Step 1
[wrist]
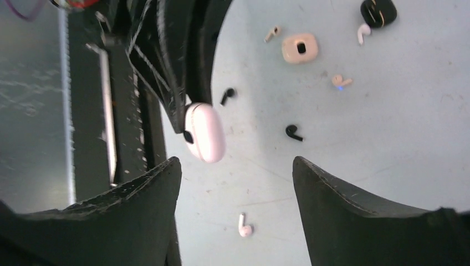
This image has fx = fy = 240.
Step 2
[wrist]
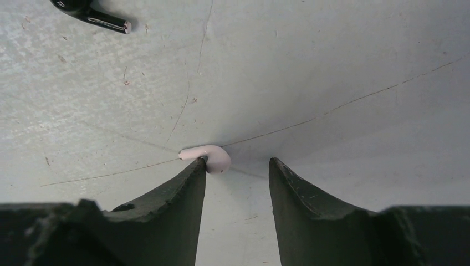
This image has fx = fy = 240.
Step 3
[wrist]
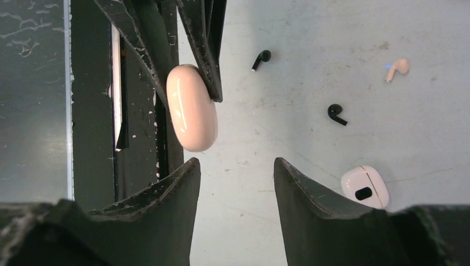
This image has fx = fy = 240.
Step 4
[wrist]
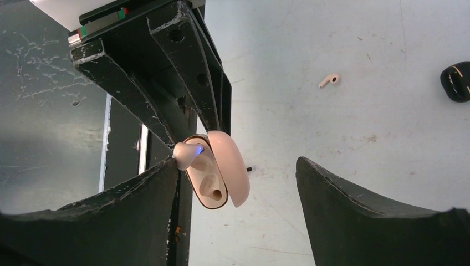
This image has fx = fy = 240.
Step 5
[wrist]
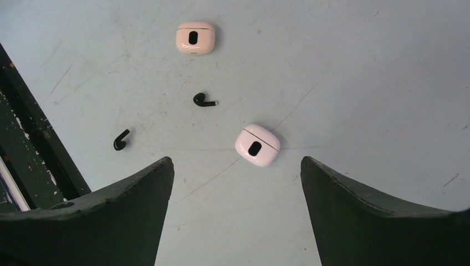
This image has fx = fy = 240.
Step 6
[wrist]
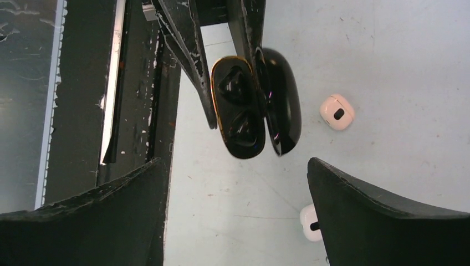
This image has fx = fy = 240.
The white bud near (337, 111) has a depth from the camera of 0.359 m.
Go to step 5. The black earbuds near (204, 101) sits 0.331 m from the camera.
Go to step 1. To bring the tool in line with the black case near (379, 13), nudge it right.
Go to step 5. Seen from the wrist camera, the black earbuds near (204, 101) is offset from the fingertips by 0.044 m left.
